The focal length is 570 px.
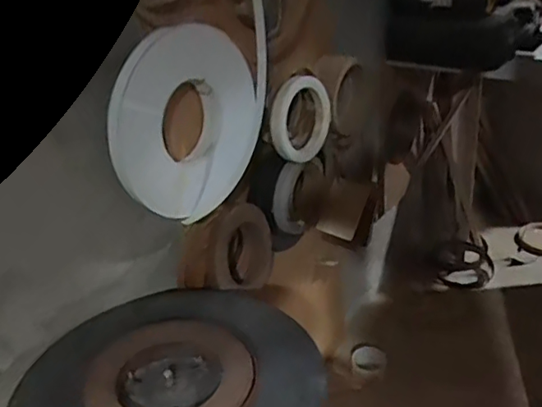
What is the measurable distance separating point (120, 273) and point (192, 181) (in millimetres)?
216

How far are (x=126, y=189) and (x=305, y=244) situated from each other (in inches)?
28.36

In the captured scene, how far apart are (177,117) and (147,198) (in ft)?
0.548

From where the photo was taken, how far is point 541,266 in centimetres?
218.7

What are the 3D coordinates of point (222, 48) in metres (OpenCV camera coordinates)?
(-0.089, -0.283, 1.037)

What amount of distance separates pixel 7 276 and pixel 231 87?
19.85 inches

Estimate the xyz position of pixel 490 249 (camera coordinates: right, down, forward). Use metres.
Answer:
(0.834, 0.173, 2.164)

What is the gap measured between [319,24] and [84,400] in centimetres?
81.8

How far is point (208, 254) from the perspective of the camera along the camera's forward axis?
1127mm

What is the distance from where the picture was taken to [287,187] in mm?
1283

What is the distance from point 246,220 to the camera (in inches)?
47.85

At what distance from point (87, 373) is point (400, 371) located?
1226 mm

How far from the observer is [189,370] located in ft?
2.964

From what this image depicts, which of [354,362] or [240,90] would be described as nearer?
[240,90]

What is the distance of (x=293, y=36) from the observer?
117.0 centimetres

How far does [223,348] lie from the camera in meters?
0.912

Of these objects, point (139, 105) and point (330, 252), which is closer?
point (139, 105)

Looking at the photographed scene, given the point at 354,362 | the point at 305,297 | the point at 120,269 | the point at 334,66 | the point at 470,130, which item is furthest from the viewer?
the point at 470,130

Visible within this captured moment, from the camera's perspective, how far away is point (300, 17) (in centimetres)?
113.2

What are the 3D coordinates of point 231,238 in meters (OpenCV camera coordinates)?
(-0.083, 0.073, 1.189)

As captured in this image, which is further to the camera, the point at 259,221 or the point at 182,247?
the point at 259,221

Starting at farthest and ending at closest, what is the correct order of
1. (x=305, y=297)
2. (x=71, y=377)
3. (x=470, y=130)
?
(x=470, y=130) → (x=305, y=297) → (x=71, y=377)

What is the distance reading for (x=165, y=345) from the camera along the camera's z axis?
92.9cm
